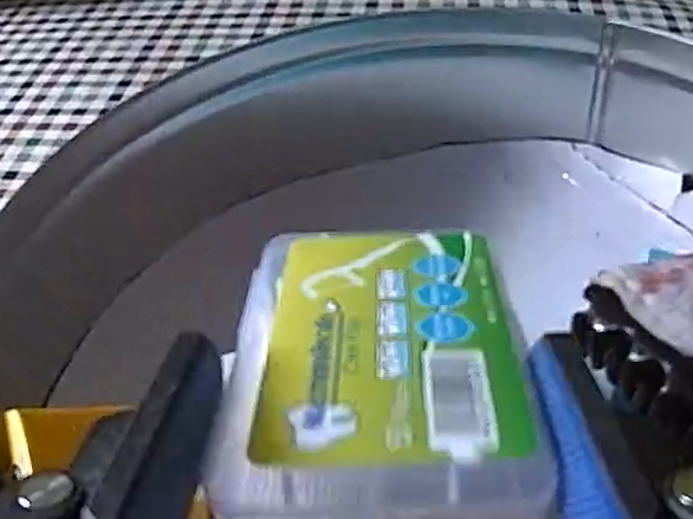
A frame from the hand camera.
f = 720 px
**Question:** Can the hand, opened 6.1 centimeters, get around the green label at [389, 343]? Format: JSON
**Answer:** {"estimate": true}

**Question:** distance camera the green label at [389, 343]
Measure in cm. Format: JSON
**Answer:** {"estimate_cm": 10.5}

